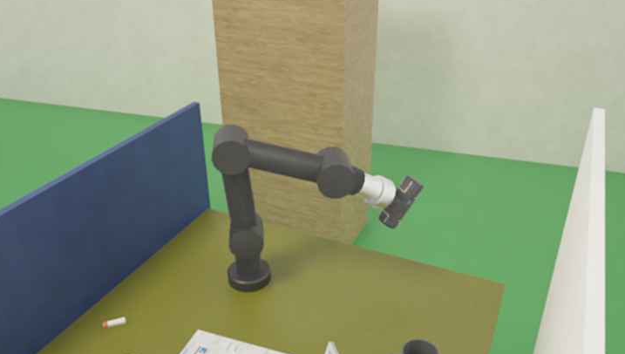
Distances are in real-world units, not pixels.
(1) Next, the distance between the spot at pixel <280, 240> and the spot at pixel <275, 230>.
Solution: Approx. 0.05 m.
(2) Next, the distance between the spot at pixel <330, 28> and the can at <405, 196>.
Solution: Approx. 1.18 m.
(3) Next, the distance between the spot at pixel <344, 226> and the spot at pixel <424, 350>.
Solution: Approx. 1.69 m.
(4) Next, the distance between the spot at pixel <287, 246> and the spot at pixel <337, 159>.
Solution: Approx. 0.46 m.
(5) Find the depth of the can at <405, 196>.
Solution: Approx. 1.38 m.
